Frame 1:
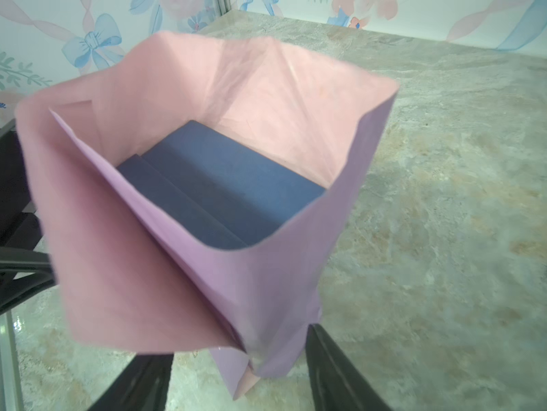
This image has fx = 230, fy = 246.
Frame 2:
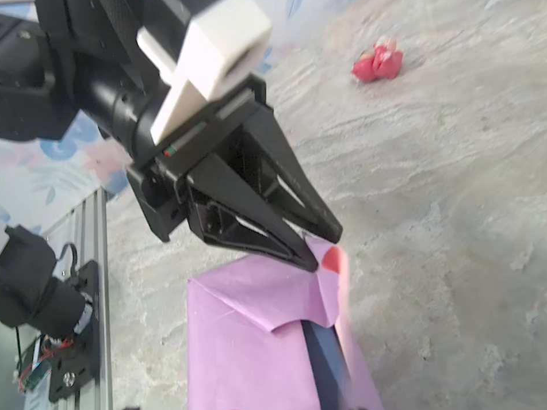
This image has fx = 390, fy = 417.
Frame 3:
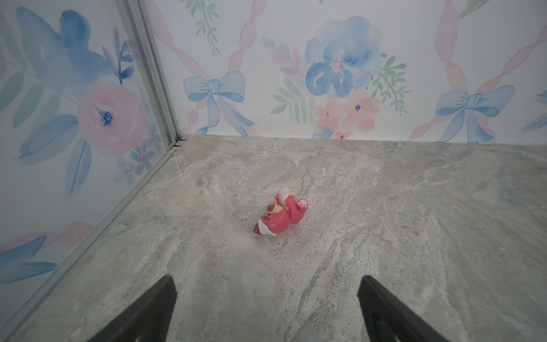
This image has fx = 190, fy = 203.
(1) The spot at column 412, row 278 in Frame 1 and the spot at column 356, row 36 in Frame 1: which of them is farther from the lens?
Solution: The spot at column 356, row 36 in Frame 1.
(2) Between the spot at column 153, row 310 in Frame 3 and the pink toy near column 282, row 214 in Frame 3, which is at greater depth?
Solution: The pink toy near column 282, row 214 in Frame 3.
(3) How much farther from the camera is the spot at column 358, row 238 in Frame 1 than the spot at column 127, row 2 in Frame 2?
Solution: 0.043 m.
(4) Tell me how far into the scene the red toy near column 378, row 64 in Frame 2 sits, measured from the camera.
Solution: 0.483 m.
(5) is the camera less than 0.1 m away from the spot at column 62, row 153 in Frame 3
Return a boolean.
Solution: False
